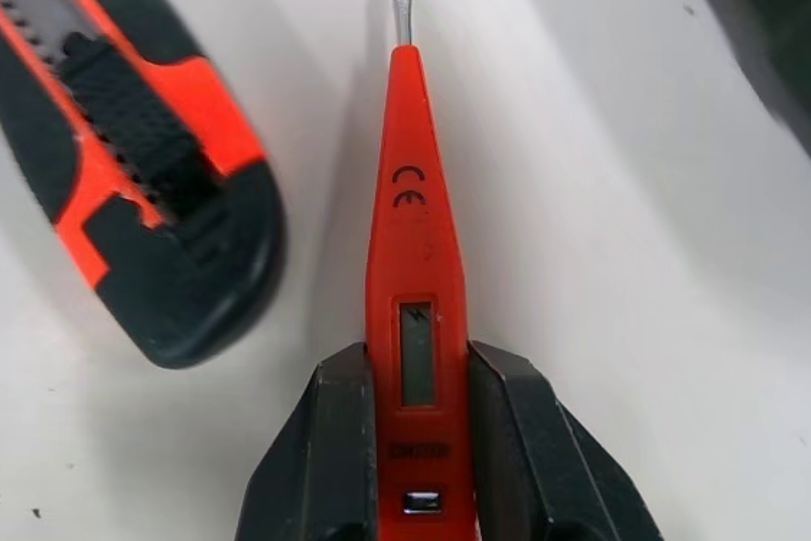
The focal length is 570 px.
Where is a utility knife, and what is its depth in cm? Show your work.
Position in the image: (126, 172)
Edge pixels: (31, 190), (221, 80)
Apparent size = sqrt((221 - 31)^2 + (190 - 80)^2) = 220 px
True size: about 3.9 cm
Depth = focal length * true size / apparent size = 570 * 3.9 / 220 = 10.1 cm
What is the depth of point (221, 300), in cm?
9.3
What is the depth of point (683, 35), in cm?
11.4
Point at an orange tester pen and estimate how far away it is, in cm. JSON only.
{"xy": [417, 406], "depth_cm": 8.8}
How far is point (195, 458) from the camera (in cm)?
10.0
